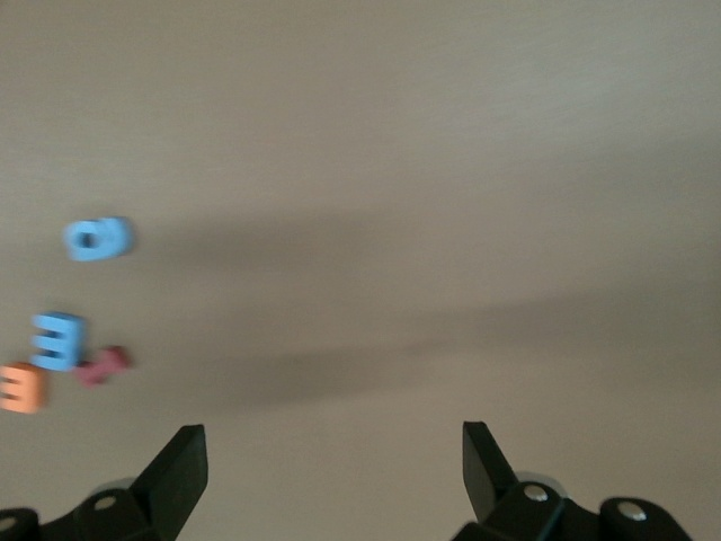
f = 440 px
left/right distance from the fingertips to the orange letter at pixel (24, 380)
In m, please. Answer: left: 0.208
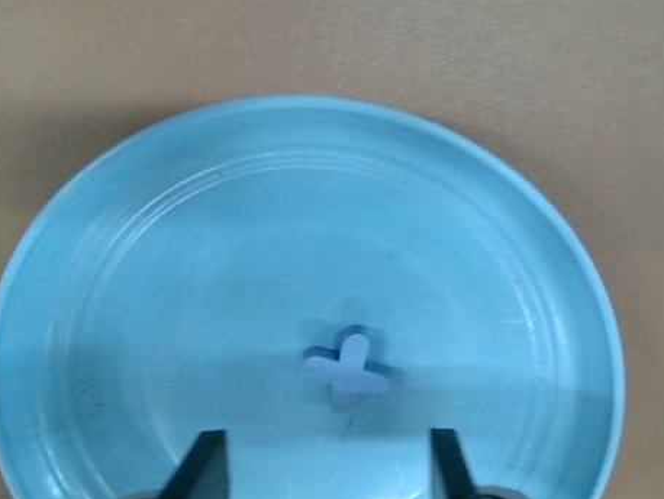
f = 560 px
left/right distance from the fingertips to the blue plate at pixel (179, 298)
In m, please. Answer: left: 0.049
